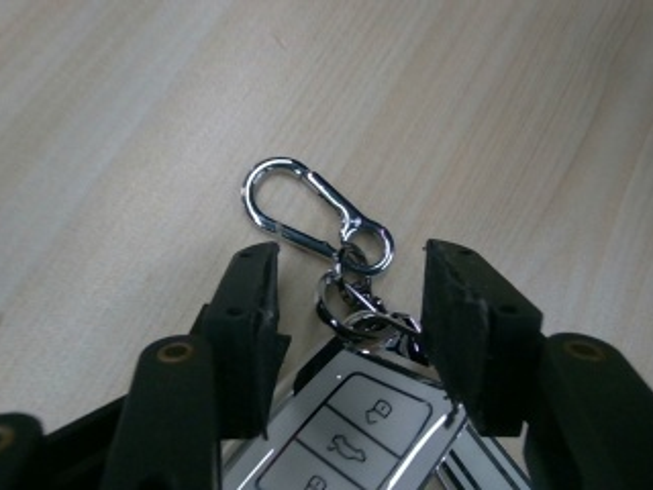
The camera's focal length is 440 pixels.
1. ok so pixel <609, 372> and pixel <213, 225>, which one is further away from the camera in this shot
A. pixel <213, 225>
B. pixel <609, 372>
A.
2. Need depth of pixel <160, 107> from the camera.
A. 125 millimeters
B. 206 millimeters
C. 76 millimeters
A.
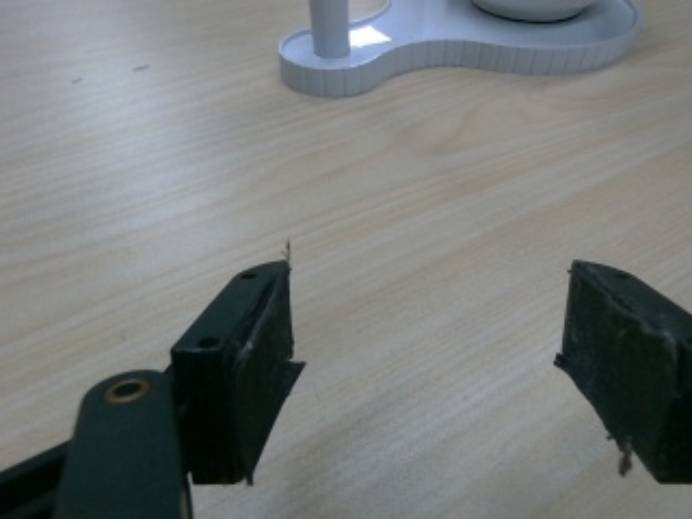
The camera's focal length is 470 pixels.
3. ok so pixel <515, 223> and pixel <65, 111>, which one is further away from the camera in this shot
A. pixel <515, 223>
B. pixel <65, 111>
B.
4. Need depth of pixel <453, 22> from the camera.
A. 277 millimeters
B. 188 millimeters
C. 409 millimeters
D. 604 millimeters
A.
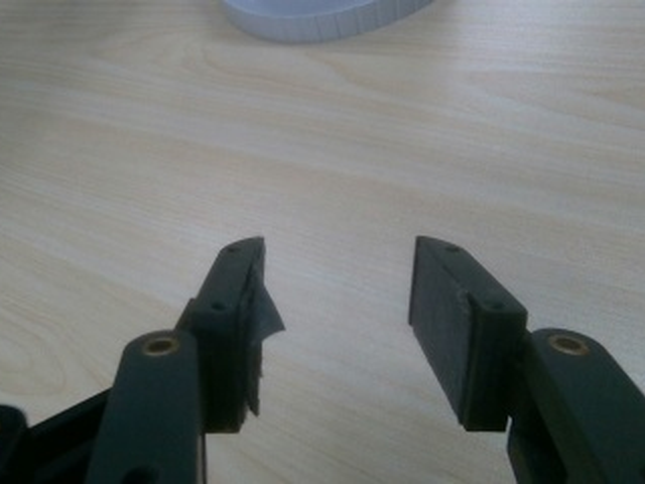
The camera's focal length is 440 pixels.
5. ok so pixel <357, 122> and pixel <589, 303>, which one is further away from the camera in this shot
A. pixel <357, 122>
B. pixel <589, 303>
A.
6. Need depth of pixel <37, 386> from the camera.
A. 178 millimeters
B. 113 millimeters
C. 278 millimeters
A.
